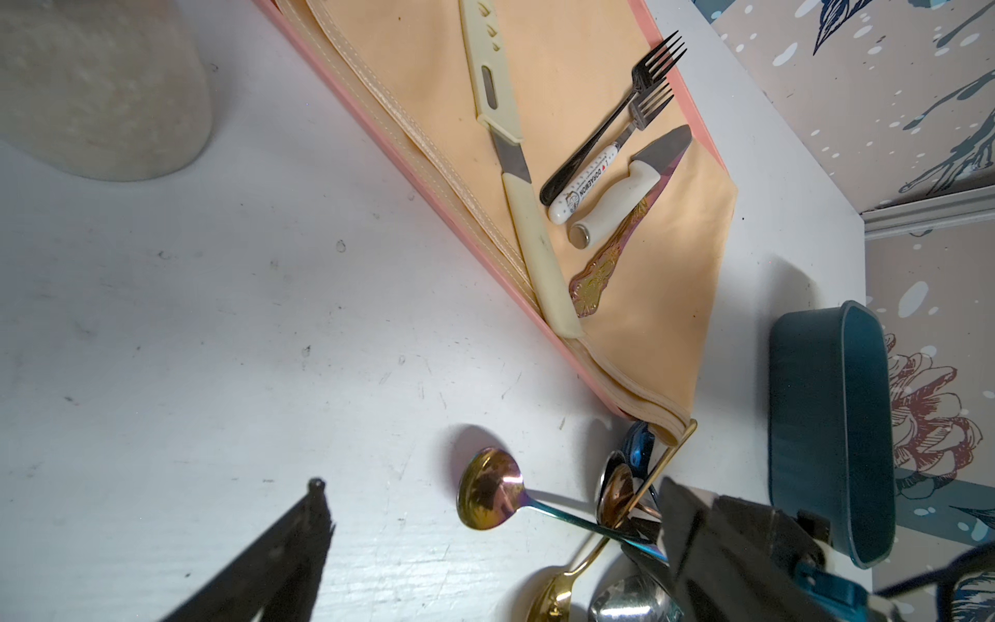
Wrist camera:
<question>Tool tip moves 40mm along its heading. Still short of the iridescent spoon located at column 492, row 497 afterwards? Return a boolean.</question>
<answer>True</answer>
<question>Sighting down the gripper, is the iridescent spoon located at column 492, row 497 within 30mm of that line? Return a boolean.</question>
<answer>False</answer>
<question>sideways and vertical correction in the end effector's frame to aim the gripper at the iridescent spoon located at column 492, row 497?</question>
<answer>2mm left, 84mm down</answer>
